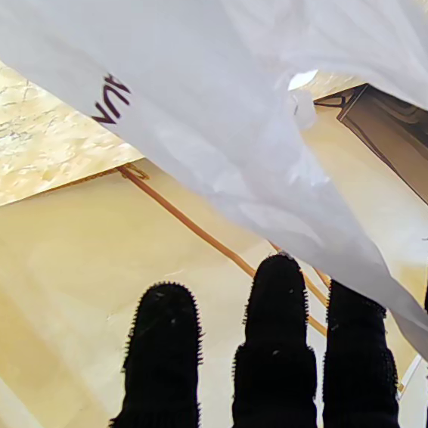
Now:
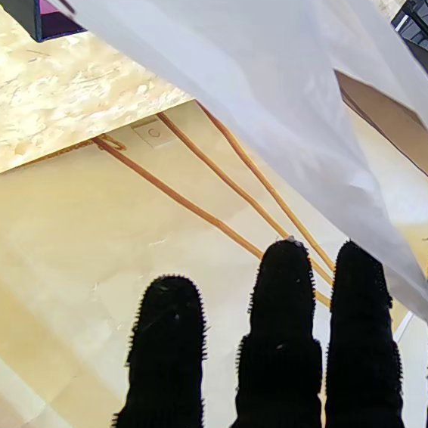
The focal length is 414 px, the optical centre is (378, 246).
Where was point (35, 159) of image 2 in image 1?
[61, 185]
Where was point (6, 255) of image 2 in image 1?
[24, 281]
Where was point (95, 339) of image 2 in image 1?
[105, 371]
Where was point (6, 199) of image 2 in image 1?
[29, 223]
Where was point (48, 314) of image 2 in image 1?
[60, 343]
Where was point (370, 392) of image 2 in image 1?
on the gripper
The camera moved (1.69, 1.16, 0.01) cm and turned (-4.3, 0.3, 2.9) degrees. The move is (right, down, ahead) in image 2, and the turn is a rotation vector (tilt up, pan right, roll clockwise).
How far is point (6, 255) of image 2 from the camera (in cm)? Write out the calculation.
Same point in image 1: (24, 281)
Lens distortion: too large to triangulate
Depth by eye ≈ 37.5 cm
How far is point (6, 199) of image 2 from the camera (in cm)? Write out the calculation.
Same point in image 1: (29, 223)
Lens distortion: too large to triangulate
Depth by eye ≈ 40.2 cm
